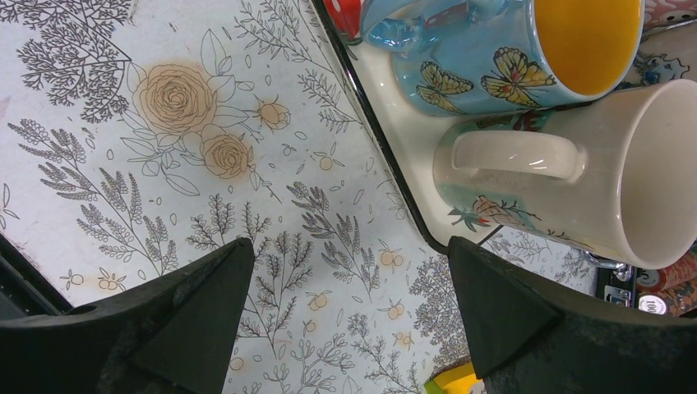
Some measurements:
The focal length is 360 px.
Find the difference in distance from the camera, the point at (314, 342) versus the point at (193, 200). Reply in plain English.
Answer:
I'd say 4.9 cm.
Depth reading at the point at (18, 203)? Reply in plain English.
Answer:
Looks like 17.8 cm.
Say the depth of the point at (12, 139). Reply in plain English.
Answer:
I'd say 17.3 cm.
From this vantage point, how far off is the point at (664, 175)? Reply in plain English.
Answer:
Approximately 19.8 cm.
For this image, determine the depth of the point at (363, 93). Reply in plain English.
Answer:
Somewhere near 23.1 cm.
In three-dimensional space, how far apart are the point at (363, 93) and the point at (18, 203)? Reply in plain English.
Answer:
Around 19.7 cm, point to point.
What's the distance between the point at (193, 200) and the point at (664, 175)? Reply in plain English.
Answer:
It's about 27.2 cm.
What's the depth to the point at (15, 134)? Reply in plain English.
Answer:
That's 17.3 cm.
